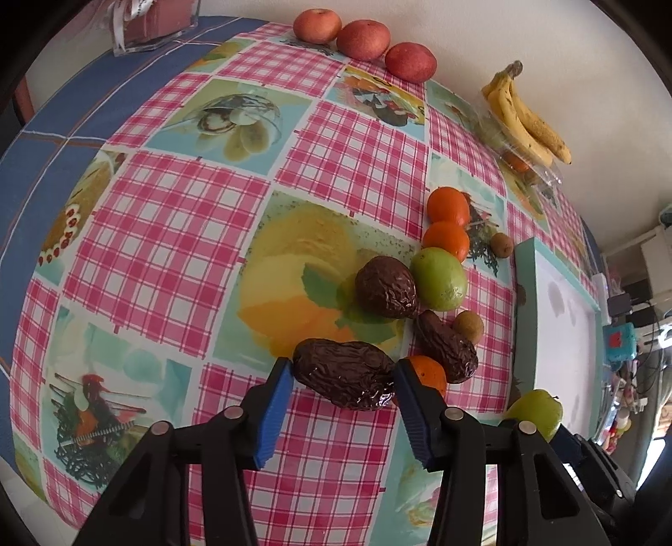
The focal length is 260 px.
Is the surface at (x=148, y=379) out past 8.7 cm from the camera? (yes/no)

yes

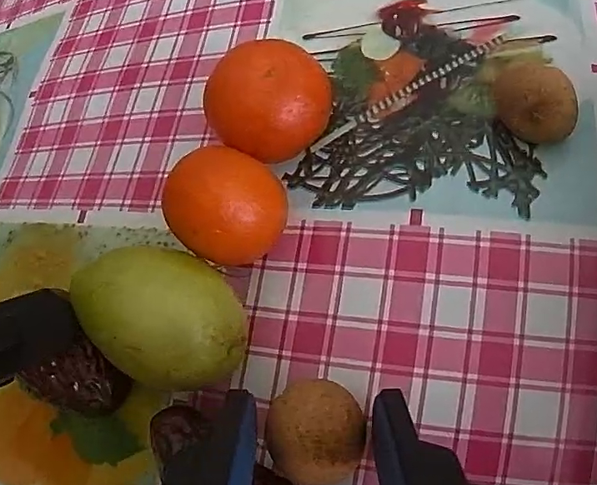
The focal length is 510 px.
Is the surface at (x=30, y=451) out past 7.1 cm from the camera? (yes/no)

yes

